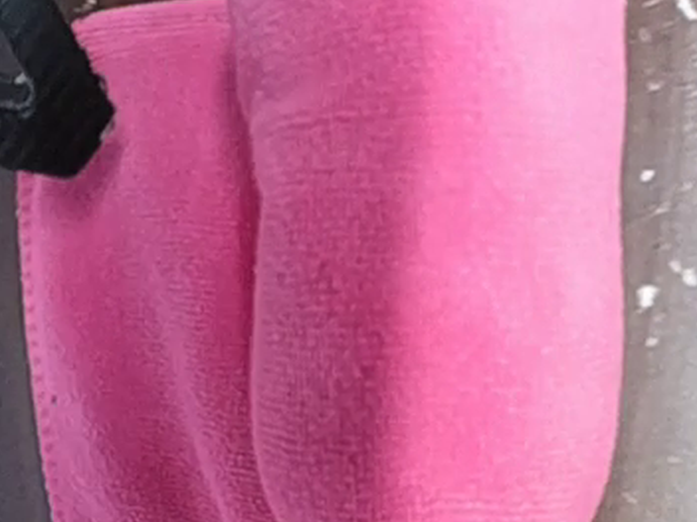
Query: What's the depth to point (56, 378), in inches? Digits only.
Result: 5.3
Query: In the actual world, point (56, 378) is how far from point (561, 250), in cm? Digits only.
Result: 11.2
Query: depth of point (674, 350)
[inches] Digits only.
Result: 4.3
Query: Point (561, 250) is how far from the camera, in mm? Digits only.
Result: 70
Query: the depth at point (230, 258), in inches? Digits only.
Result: 4.6
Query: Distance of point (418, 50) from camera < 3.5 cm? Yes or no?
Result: no
